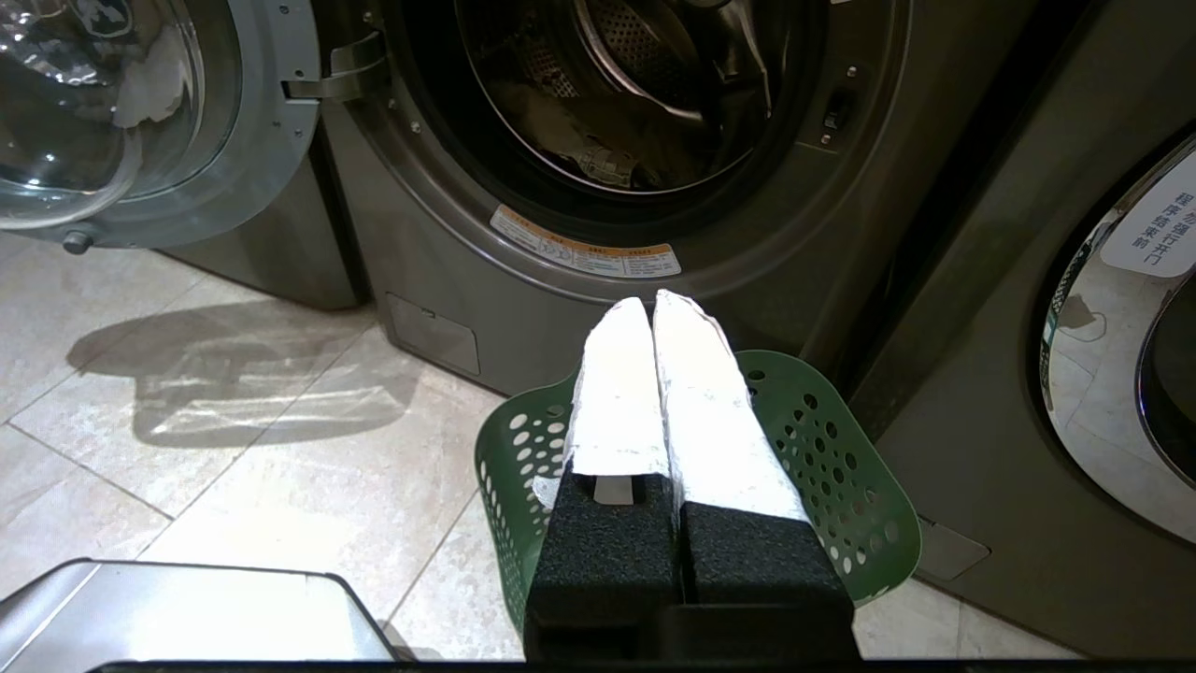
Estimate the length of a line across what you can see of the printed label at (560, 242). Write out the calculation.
Physical span ≈ 24.5 cm
Opposite edges: (493, 226), (680, 271)
Span in pixels = √((680 - 493)² + (271 - 226)²) = 192 px
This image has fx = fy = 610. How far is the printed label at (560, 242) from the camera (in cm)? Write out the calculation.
Distance from the camera = focal length × physical span / span in pixels = 610 × 24.5 / 192 = 77.8 cm
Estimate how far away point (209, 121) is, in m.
0.601
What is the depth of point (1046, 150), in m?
0.452
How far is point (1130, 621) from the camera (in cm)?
70.6
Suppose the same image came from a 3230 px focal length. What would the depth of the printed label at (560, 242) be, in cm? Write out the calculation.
Distance from the camera = focal length × physical span / span in pixels = 3230 × 24.5 / 192 = 412.2 cm
